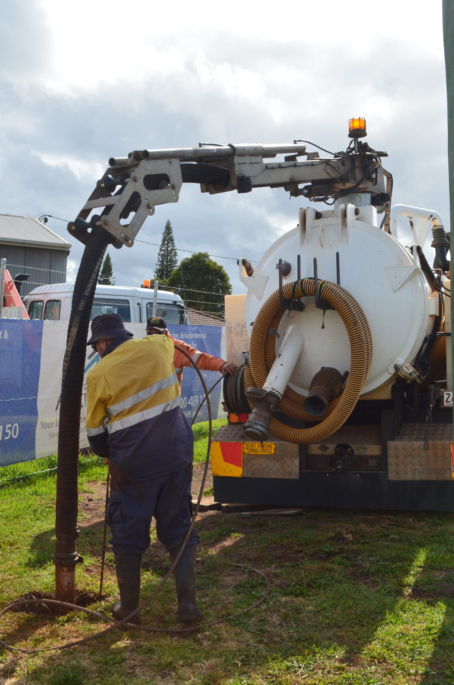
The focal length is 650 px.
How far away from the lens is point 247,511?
6.39 meters

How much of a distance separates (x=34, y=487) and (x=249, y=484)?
289cm

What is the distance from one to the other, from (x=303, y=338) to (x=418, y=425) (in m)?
1.23

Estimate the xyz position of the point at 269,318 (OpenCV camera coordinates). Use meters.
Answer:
(0.35, -0.20, 5.36)

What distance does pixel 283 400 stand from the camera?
17.9 ft

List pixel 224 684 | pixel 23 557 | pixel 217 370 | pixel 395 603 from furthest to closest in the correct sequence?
pixel 217 370, pixel 23 557, pixel 395 603, pixel 224 684

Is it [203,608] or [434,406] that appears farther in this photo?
[434,406]

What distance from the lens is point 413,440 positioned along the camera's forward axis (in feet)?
17.3

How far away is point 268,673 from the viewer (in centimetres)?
316

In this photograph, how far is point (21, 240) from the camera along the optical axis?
95.2ft

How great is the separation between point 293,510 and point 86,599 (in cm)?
251

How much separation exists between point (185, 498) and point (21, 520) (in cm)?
272

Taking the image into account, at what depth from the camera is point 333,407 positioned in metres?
5.17

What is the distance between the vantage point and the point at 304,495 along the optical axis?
5.54 metres

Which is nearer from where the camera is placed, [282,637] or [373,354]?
[282,637]

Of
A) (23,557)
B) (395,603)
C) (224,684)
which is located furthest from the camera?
(23,557)

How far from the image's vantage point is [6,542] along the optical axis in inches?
215

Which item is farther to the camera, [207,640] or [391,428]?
[391,428]

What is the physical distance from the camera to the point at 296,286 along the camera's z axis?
17.0 ft

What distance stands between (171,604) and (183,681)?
3.48 ft

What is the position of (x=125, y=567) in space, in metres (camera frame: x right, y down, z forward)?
(-0.60, 1.34, 3.87)

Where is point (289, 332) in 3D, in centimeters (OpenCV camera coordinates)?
(52, -9, 541)

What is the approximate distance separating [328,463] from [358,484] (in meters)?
0.32
